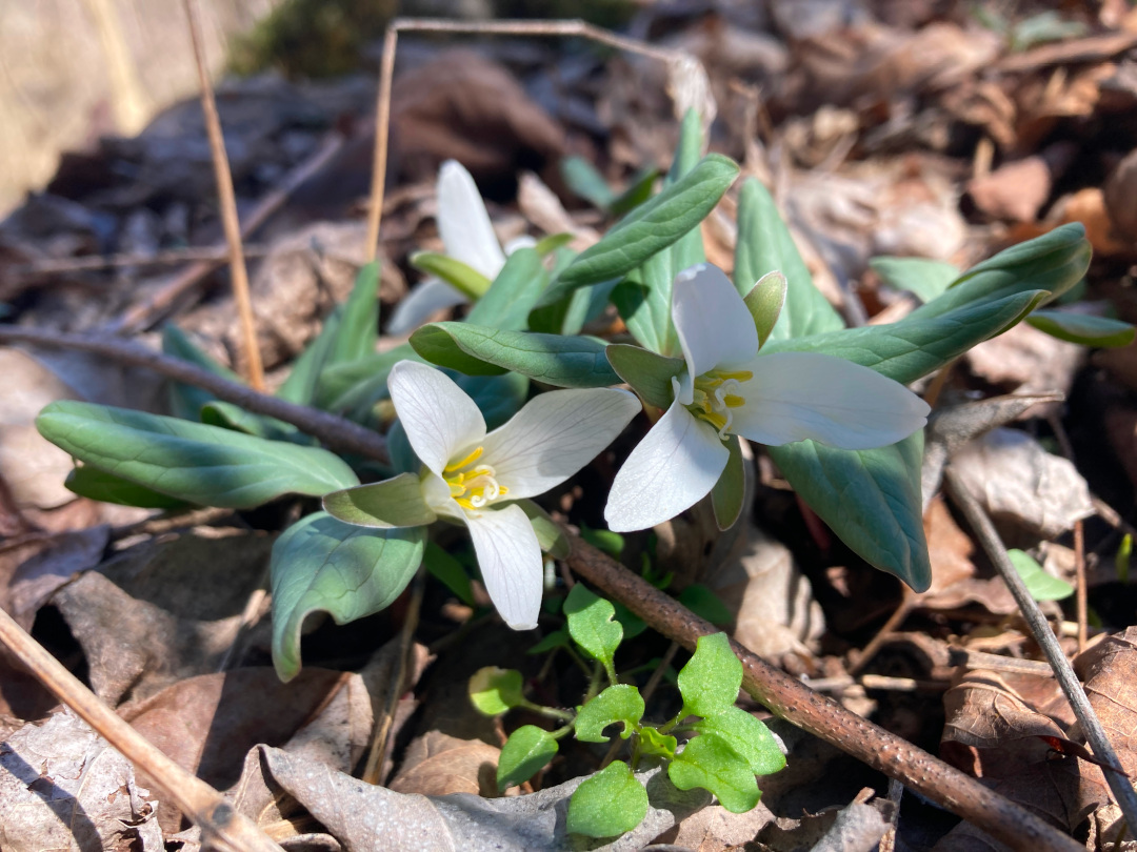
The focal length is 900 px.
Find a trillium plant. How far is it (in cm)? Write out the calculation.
Position in the image: (563, 416)
Edge pixels: (85, 495), (1128, 328)
Size in the image = √((1128 - 85)² + (495 - 328)²) = 1056 px
Actual size ≈ 15.0 cm
Distance = focal length × actual size / size in the image = 900 × 15.0 / 1056 = 12.8 cm
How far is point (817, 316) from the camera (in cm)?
15.6
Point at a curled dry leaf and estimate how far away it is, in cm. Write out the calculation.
Position in the image: (252, 719)
Edge pixels: (140, 733), (370, 706)
Size in the image = √((370 - 140)² + (733 - 706)²) = 232 px
Actual size ≈ 3.5 cm
Distance = focal length × actual size / size in the image = 900 × 3.5 / 232 = 13.6 cm
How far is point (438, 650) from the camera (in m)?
0.15
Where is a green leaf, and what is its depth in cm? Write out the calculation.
Position in the image: (191, 455)
Edge pixels: (37, 426), (357, 483)
Size in the image = √((357 - 37)² + (483 - 426)²) = 325 px
Actual size ≈ 4.7 cm
Distance = focal length × actual size / size in the image = 900 × 4.7 / 325 = 13.0 cm
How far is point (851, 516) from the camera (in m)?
0.12
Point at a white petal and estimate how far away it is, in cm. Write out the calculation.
Position in the image: (825, 402)
Edge pixels: (743, 396), (928, 411)
Size in the image = √((928 - 743)² + (411 - 396)²) = 186 px
Actual size ≈ 2.4 cm
Distance = focal length × actual size / size in the image = 900 × 2.4 / 186 = 11.6 cm
